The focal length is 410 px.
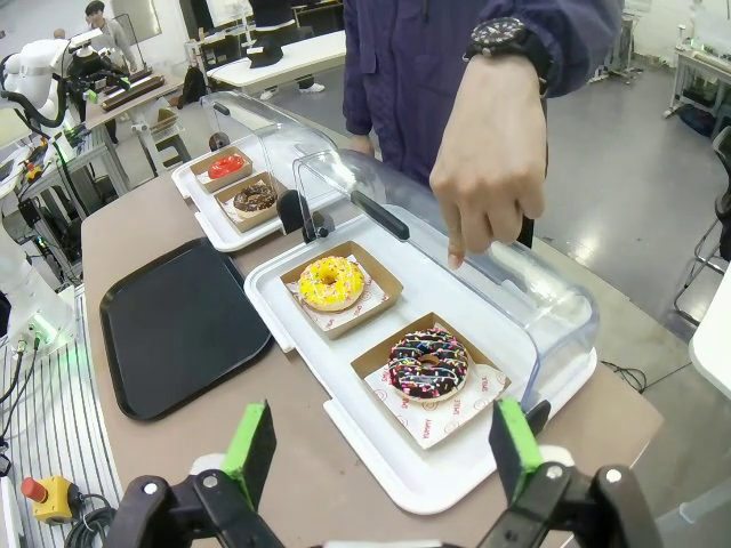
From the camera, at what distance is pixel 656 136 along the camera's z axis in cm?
255.7

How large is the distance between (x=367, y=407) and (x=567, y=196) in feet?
6.846

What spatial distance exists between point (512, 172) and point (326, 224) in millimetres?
429

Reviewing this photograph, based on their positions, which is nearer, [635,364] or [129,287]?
[129,287]

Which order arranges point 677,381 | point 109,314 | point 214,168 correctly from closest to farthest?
point 109,314, point 214,168, point 677,381

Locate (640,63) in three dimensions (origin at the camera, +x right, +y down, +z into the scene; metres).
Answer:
(3.419, -2.740, 3.797)

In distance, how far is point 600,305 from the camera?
4.906 feet

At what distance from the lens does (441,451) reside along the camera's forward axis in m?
0.416

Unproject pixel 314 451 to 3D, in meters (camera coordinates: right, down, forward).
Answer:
(-0.059, 0.193, 0.442)

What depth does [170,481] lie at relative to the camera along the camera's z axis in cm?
42.5

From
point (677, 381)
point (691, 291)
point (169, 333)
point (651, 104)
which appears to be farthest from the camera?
point (651, 104)

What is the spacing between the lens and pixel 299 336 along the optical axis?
0.556 m

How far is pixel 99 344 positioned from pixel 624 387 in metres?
0.801

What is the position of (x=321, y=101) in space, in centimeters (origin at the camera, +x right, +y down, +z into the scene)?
(-40.6, -165.5, 349.1)

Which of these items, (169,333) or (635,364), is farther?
(635,364)

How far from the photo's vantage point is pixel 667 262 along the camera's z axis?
5.416 ft

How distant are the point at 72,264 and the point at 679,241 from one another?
3.402 m

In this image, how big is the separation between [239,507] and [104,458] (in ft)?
2.377

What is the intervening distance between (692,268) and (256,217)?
1887mm

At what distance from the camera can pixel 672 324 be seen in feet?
4.592

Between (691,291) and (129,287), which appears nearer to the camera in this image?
(129,287)

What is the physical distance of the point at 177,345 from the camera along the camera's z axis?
0.582m

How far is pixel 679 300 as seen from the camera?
1.452m
